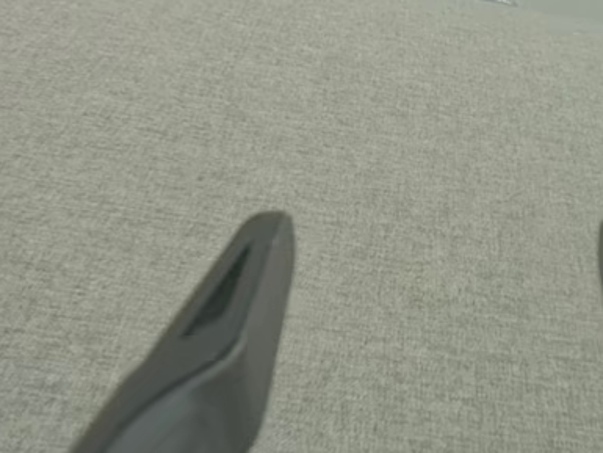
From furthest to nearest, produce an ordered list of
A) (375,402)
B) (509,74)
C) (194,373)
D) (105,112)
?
(509,74) > (105,112) > (375,402) > (194,373)

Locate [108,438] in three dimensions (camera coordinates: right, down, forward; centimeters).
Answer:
(-1.8, 2.0, 7.5)

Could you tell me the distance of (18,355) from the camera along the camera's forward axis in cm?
20.7

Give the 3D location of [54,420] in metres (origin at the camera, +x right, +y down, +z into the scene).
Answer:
(-0.058, 0.046, 0.195)

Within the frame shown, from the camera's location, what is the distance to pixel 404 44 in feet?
1.141

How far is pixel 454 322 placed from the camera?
0.728ft

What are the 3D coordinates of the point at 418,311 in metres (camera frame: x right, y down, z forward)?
(0.035, 0.025, 0.224)

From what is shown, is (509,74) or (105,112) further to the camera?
(509,74)

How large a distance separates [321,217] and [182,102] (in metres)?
0.078

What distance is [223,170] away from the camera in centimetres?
26.4

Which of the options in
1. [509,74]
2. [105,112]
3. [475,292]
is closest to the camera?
[475,292]

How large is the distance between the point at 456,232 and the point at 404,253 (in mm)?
21

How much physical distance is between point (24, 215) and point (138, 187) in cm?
3.4

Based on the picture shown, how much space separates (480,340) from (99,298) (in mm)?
107

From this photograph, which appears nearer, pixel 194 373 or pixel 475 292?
pixel 194 373

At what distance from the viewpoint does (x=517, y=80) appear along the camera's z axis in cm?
33.1

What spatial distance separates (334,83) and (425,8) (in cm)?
11.3

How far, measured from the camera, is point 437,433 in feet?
0.643

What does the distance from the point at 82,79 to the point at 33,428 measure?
0.148m

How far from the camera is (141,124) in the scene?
0.279 metres

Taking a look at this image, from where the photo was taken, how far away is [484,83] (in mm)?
325

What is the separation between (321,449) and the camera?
0.192 meters
